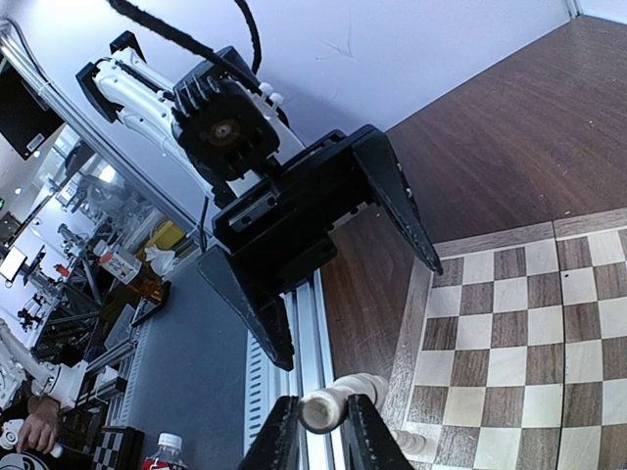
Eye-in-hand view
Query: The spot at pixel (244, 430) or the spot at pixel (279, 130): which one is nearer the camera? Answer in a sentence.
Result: Of the spot at pixel (279, 130) and the spot at pixel (244, 430), the one nearer the lens is the spot at pixel (279, 130).
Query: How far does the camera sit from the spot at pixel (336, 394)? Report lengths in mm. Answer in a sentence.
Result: Relative to the camera, the spot at pixel (336, 394) sits at a depth of 88mm.
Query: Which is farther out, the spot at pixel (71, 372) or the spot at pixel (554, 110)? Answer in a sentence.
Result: Of the two, the spot at pixel (71, 372) and the spot at pixel (554, 110), the farther is the spot at pixel (71, 372).
